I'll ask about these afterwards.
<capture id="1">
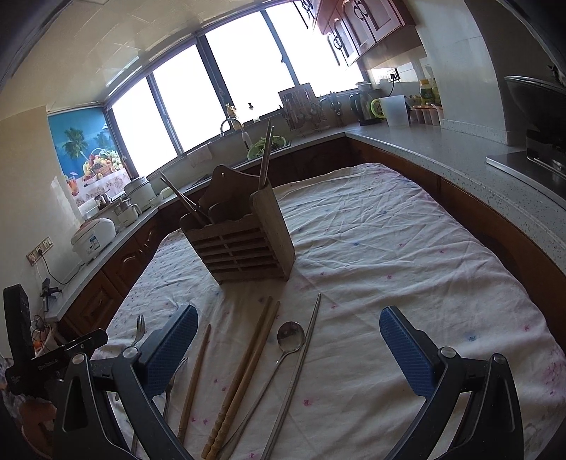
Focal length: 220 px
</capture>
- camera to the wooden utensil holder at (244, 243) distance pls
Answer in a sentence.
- From the lens, the wooden utensil holder at (244, 243) is about 0.309 m away.
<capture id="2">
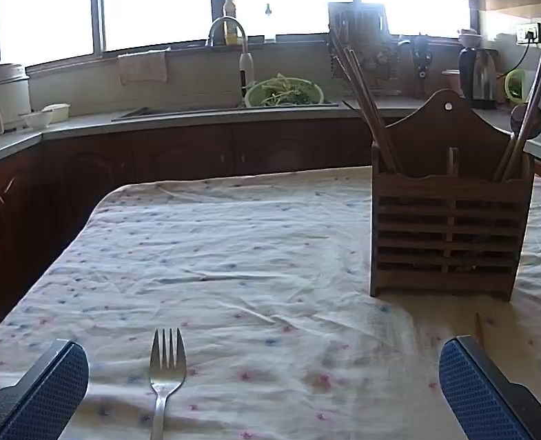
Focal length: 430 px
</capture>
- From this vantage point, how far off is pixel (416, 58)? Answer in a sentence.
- Pixel (416, 58) sits 1.655 m from the camera.
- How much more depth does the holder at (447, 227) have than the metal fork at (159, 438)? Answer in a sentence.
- The offset in depth of the holder at (447, 227) relative to the metal fork at (159, 438) is 0.118 m.
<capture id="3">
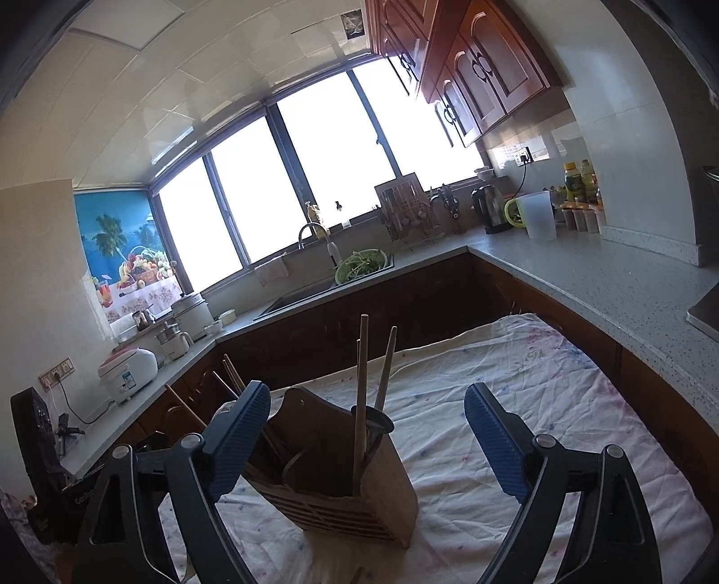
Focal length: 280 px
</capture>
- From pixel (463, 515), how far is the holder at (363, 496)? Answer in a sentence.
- From pixel (463, 515) to the holder at (363, 496) it is 0.140 m.
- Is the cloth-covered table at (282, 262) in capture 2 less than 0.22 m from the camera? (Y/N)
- N.
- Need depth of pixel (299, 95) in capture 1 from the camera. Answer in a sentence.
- Judging by eye, pixel (299, 95) in capture 1 is 1.374 m from the camera.
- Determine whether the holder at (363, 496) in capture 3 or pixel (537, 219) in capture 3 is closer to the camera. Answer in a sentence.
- Of the holder at (363, 496) in capture 3 and pixel (537, 219) in capture 3, nearest the camera position is the holder at (363, 496) in capture 3.
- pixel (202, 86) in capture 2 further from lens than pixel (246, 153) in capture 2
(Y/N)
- Y.
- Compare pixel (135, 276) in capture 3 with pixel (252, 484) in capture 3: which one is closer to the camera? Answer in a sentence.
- Between pixel (135, 276) in capture 3 and pixel (252, 484) in capture 3, the one closer to the camera is pixel (252, 484) in capture 3.
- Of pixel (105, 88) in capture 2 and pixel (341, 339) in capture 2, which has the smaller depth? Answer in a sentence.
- Comparing how far pixel (105, 88) in capture 2 and pixel (341, 339) in capture 2 are from the camera, the nearer is pixel (341, 339) in capture 2.
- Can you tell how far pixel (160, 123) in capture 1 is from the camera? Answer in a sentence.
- Looking through the camera, pixel (160, 123) in capture 1 is about 1.741 m away.
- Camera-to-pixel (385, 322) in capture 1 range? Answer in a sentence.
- Relative to the camera, pixel (385, 322) in capture 1 sits at a depth of 0.100 m.
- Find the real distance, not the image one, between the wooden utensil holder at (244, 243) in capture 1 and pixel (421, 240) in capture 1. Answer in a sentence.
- The distance separating the wooden utensil holder at (244, 243) in capture 1 and pixel (421, 240) in capture 1 is roughly 0.263 m.
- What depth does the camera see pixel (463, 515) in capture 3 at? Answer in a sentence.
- Pixel (463, 515) in capture 3 appears at a camera distance of 0.217 m.
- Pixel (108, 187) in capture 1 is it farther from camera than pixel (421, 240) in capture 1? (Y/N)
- Y.
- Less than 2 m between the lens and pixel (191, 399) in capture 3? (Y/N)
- Y.
